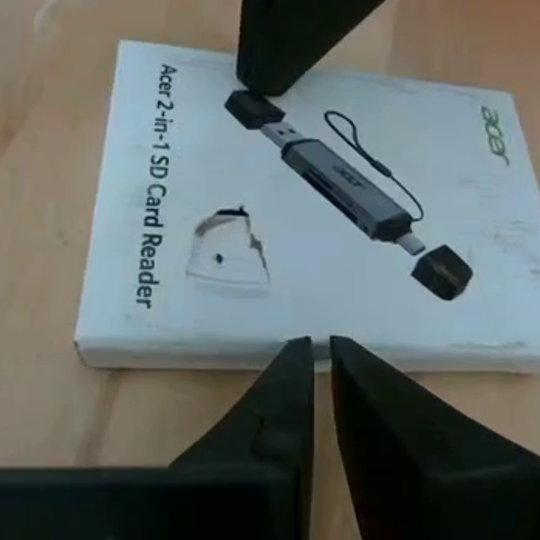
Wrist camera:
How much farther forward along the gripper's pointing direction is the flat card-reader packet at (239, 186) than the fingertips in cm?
approximately 2.0 cm

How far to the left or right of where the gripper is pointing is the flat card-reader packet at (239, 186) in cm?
left 1.8 cm

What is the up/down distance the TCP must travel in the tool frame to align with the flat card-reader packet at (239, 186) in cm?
up 3.3 cm

